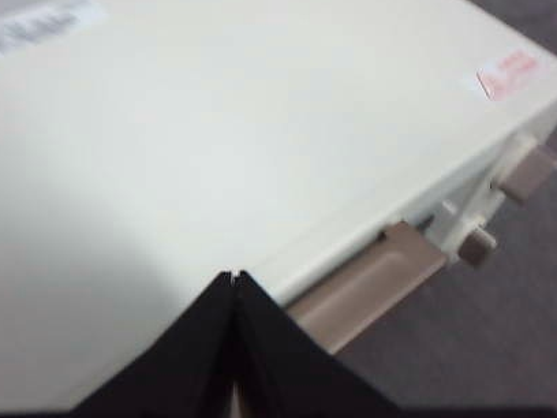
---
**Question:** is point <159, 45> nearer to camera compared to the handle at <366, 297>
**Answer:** No.

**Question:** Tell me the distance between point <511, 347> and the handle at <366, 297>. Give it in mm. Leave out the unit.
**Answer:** 258

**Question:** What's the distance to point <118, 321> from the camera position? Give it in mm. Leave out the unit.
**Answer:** 214

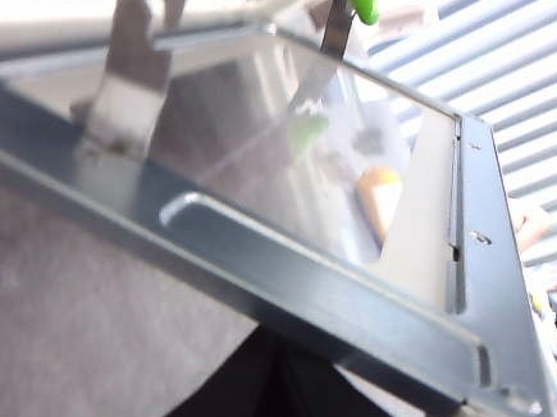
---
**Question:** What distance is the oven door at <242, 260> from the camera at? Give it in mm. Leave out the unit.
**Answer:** 114

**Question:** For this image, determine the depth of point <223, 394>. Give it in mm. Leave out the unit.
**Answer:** 94

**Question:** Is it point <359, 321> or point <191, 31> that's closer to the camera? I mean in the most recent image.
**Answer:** point <359, 321>

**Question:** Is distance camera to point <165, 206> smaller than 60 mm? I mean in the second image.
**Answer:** No.

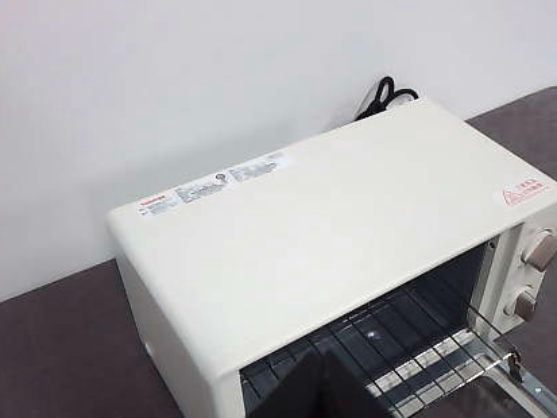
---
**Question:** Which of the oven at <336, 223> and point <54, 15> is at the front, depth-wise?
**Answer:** oven at <336, 223>

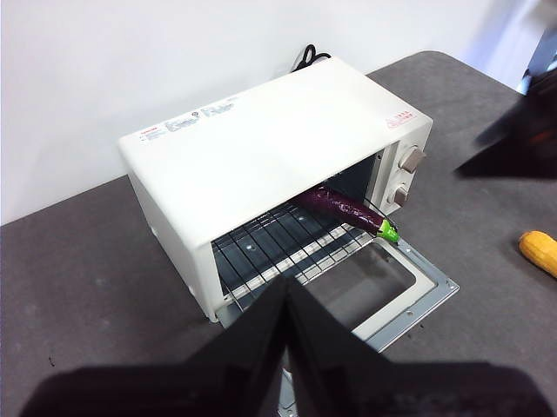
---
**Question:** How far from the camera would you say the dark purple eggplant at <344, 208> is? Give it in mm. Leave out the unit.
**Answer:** 548

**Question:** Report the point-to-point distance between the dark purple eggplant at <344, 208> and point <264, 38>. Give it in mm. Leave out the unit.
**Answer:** 395

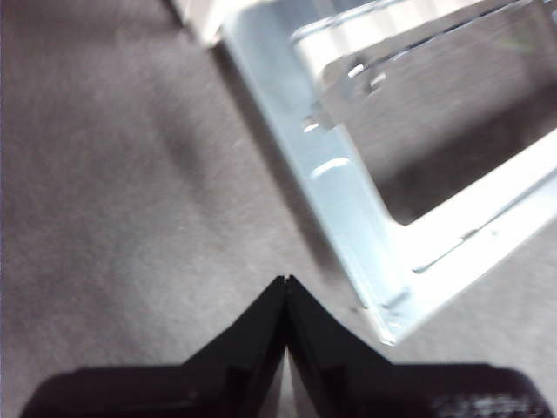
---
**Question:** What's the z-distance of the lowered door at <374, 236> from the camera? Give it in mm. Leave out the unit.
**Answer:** 181

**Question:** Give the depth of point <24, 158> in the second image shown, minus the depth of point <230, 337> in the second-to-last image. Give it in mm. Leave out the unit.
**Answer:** 27

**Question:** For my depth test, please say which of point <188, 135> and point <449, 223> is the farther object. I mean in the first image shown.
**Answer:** point <449, 223>

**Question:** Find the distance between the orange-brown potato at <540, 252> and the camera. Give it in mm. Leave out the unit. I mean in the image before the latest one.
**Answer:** 597

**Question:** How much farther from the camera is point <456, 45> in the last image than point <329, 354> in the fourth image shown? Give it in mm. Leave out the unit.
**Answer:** 190

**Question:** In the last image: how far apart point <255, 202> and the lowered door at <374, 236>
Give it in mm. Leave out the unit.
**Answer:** 68

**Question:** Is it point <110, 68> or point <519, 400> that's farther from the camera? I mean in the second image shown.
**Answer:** point <110, 68>

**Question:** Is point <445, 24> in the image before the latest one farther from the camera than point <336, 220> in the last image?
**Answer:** Yes.

